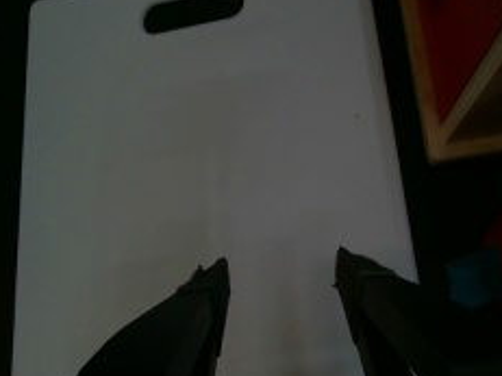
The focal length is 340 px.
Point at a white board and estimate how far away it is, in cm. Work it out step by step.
Pixel: (259, 138)
Edge pixels: (20, 232), (407, 232)
Span in pixels = 407 - 20 = 387 px
Real span ≈ 26.3 cm
Depth = focal length × real span / span in pixels = 340 × 26.3 / 387 = 23.1 cm
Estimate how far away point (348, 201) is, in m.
0.22
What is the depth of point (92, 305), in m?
0.22
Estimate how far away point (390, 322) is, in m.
0.10
